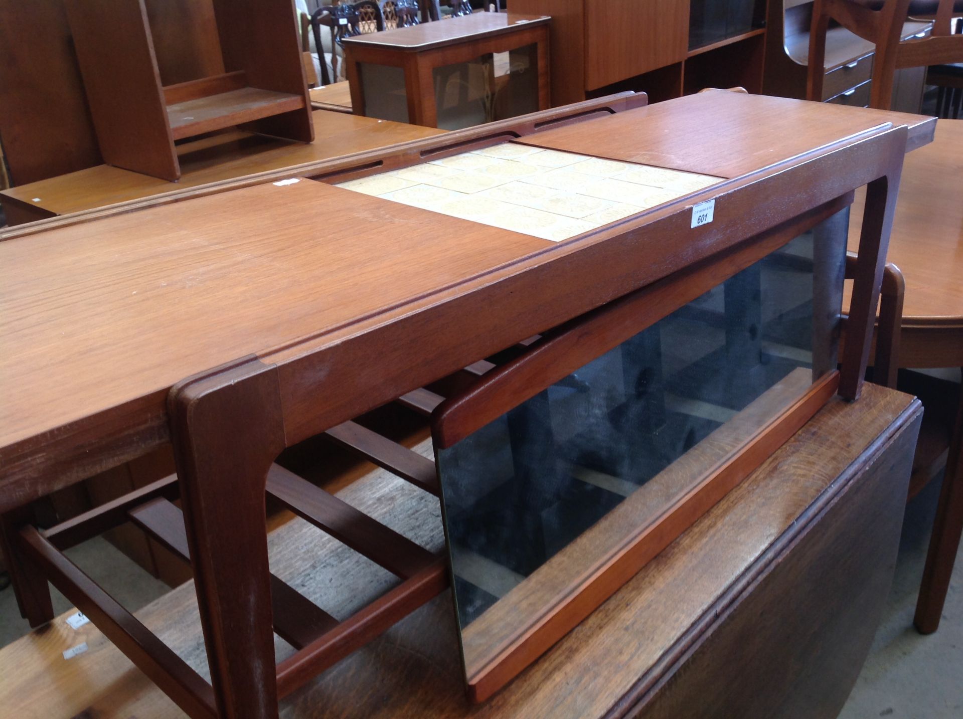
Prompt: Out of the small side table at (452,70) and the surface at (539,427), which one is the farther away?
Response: I think the small side table at (452,70).

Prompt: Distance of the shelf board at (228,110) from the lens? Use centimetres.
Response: The shelf board at (228,110) sits about 261.5 cm away.

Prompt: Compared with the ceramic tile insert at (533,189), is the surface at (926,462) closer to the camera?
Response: no

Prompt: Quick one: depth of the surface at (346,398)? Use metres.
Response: Depth: 1.396 m.

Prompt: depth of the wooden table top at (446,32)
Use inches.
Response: The depth is 121.5 in.

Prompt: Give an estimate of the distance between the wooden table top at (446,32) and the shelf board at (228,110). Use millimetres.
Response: Roughly 686 mm.

